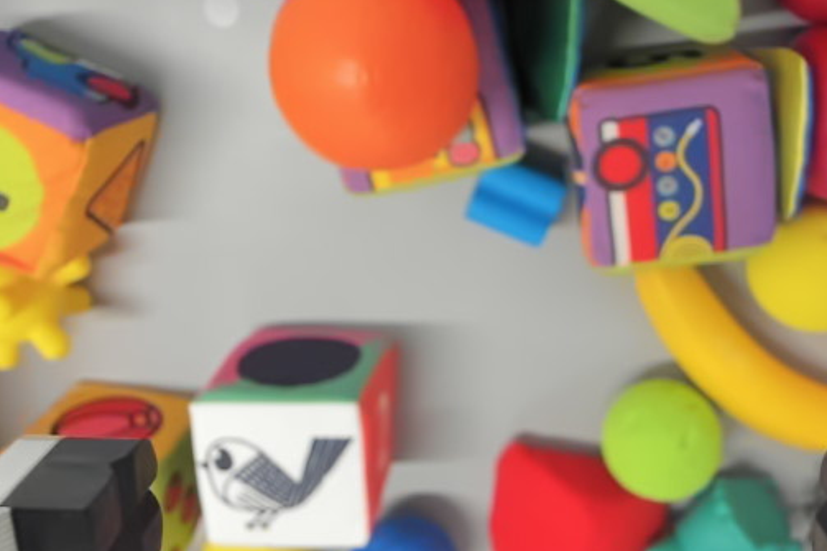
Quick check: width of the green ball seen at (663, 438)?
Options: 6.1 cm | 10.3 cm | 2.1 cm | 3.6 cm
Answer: 6.1 cm
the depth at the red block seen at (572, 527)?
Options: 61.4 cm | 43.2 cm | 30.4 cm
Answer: 43.2 cm
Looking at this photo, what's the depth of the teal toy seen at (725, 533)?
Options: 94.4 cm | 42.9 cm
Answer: 42.9 cm
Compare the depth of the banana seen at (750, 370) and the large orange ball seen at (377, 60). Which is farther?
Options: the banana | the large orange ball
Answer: the banana
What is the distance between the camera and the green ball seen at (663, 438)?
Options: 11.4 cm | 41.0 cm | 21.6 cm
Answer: 41.0 cm
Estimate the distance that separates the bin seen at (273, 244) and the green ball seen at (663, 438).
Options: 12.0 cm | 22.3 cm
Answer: 22.3 cm
